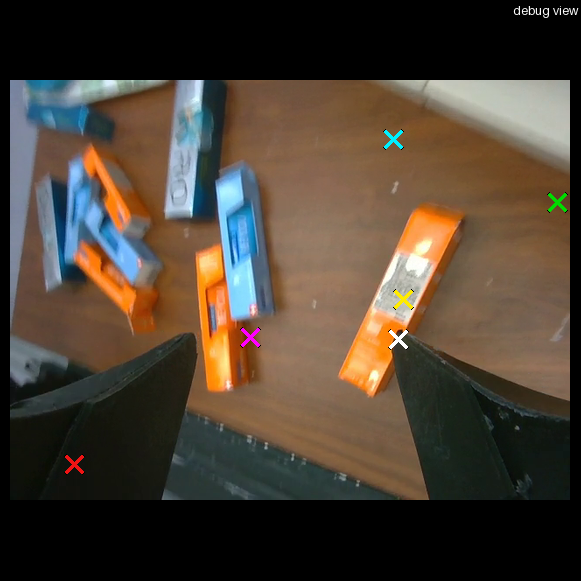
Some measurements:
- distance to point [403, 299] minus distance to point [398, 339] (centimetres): 14.3
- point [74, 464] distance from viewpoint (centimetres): 6.8
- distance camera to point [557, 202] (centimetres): 26.6
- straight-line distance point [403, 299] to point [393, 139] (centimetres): 16.0
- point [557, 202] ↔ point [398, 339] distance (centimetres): 22.3
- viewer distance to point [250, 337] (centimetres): 40.1
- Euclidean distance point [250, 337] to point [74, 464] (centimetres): 33.3
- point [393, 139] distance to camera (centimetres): 33.1
